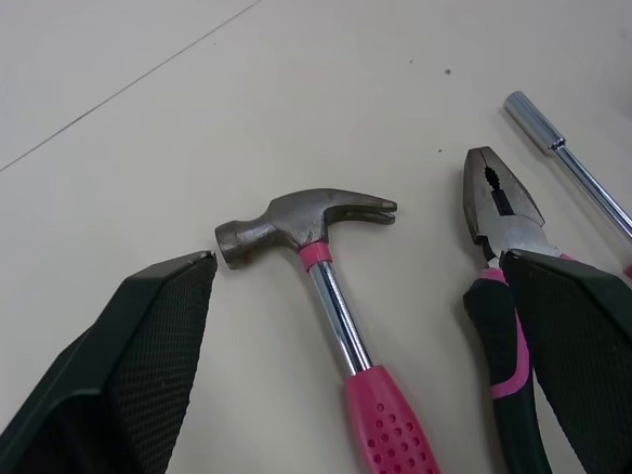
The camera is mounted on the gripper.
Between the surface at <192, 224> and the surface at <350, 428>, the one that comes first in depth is the surface at <350, 428>.
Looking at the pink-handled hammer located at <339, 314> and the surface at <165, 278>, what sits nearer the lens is the surface at <165, 278>.
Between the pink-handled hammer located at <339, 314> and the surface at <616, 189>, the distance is 0.133 m.
